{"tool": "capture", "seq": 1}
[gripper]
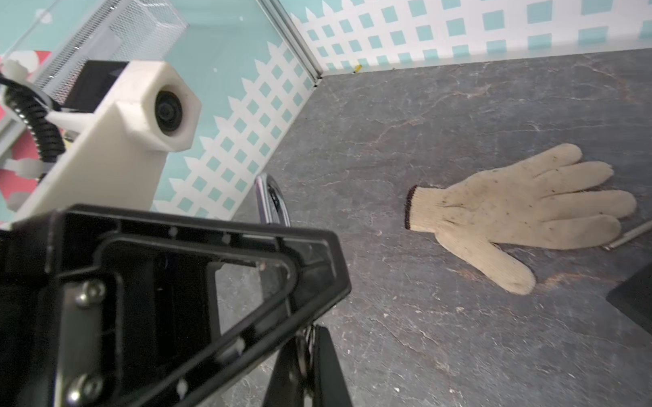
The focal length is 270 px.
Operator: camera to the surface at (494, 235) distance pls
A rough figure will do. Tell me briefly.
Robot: 34 centimetres, roughly.
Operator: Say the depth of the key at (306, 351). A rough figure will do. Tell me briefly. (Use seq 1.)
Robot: Somewhere near 8 centimetres.
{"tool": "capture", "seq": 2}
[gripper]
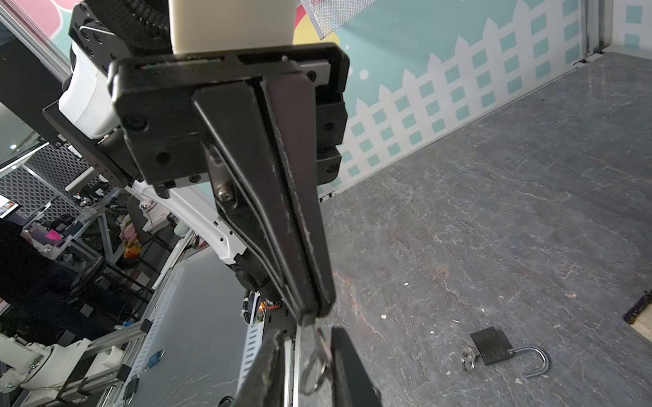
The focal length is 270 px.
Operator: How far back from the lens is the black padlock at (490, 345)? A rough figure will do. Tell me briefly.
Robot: Somewhere near 33 centimetres.
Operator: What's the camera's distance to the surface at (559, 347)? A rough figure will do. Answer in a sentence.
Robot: The surface at (559, 347) sits about 31 centimetres away.
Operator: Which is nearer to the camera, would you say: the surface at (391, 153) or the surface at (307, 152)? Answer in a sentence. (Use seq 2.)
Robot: That would be the surface at (307, 152).
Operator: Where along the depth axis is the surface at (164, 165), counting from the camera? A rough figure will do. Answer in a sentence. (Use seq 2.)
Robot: Its depth is about 12 centimetres.
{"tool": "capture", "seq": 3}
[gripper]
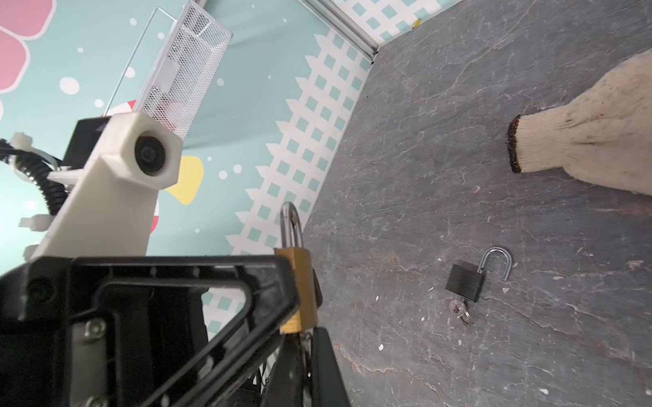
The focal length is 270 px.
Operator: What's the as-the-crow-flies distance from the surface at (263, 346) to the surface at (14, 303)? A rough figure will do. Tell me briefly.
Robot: ~8 centimetres
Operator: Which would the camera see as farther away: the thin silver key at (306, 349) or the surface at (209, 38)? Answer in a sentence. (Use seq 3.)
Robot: The surface at (209, 38) is farther.
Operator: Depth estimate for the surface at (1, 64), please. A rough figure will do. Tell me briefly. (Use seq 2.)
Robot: 57 centimetres.
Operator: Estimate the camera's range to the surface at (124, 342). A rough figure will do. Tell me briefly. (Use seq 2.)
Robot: Close to 75 centimetres.
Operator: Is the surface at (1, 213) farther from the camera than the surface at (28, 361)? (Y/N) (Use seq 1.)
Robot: Y.
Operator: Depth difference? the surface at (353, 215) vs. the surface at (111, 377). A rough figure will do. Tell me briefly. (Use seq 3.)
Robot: By about 44 centimetres.
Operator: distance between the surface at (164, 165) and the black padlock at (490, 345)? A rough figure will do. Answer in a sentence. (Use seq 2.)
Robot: The distance is about 38 centimetres.
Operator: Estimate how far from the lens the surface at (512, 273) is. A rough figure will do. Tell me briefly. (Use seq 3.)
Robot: Roughly 28 centimetres.
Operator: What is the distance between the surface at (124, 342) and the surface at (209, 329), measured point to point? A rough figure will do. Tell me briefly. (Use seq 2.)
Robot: Roughly 35 centimetres in a straight line.
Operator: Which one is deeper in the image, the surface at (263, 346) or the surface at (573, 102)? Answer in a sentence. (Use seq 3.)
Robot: The surface at (573, 102) is more distant.
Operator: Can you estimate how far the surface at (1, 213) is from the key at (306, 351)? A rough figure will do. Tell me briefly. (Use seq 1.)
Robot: Roughly 69 centimetres in a straight line.
